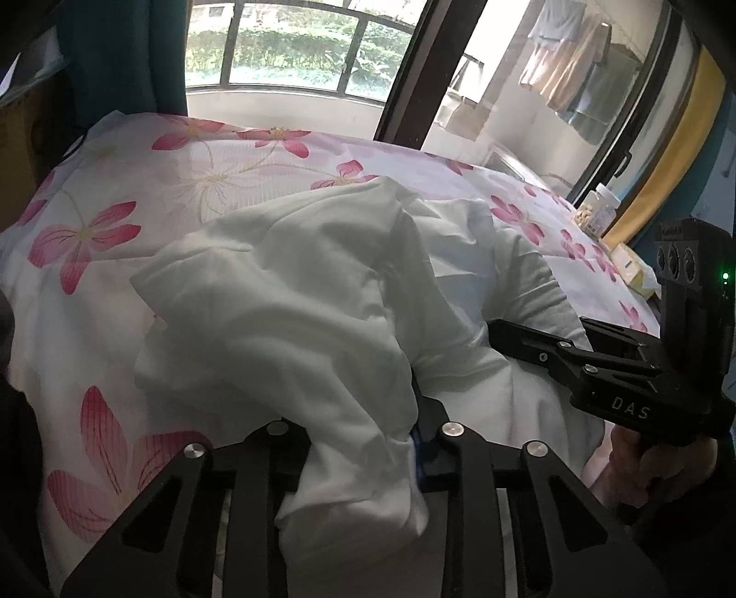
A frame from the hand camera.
> In terms of distance from the camera, by what margin does the white bottle near <600, 207> exceed pixel <307, 289>?
A: 63.2 cm
B: 16.1 cm
C: 31.9 cm
C: 31.9 cm
> In terms of distance from the camera, by what margin does pixel <452, 141> exceed pixel <390, 207>?
A: 172.4 cm
B: 78.4 cm
C: 116.3 cm
D: 255.8 cm
A: 172.4 cm
> In terms of distance from the camera, by what margin does pixel <521, 359> exceed the large white garment near <295, 295>?
A: 7.4 cm
B: 5.3 cm
C: 3.8 cm
B: 5.3 cm
> Camera-to-pixel <517, 163> range?
A: 98.8 cm
B: 172.8 cm
B: 172.8 cm
> Work out how far pixel <597, 375> is from the camera's viewpoint.
A: 8.9 cm
B: 4.2 cm
A: 8.9 cm
> Estimate how far from the lens pixel <261, 259> is.
A: 8.8 cm
B: 4.3 cm
A: 8.8 cm
